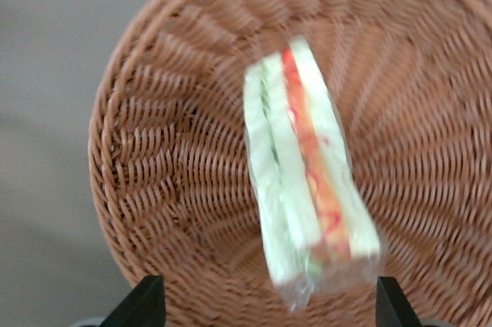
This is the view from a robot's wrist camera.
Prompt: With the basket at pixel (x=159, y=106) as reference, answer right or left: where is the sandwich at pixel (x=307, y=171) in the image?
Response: Right

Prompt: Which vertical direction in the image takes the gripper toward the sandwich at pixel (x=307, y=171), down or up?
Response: Up

